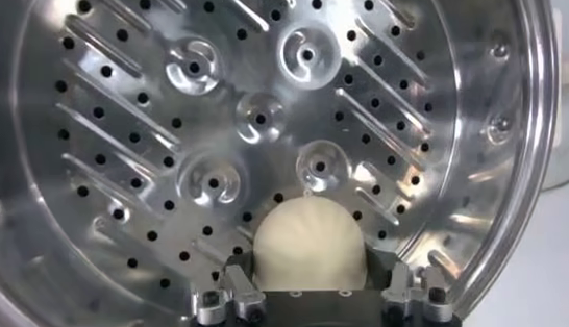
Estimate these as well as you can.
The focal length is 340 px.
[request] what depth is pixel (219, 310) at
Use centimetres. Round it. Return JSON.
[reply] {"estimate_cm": 14}
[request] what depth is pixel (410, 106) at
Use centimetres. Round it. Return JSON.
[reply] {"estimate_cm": 24}
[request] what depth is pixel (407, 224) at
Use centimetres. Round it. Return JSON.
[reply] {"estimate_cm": 24}
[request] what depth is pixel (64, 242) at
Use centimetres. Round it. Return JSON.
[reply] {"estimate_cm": 21}
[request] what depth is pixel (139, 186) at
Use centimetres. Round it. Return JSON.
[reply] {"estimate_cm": 22}
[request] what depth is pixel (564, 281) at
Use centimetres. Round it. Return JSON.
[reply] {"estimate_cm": 44}
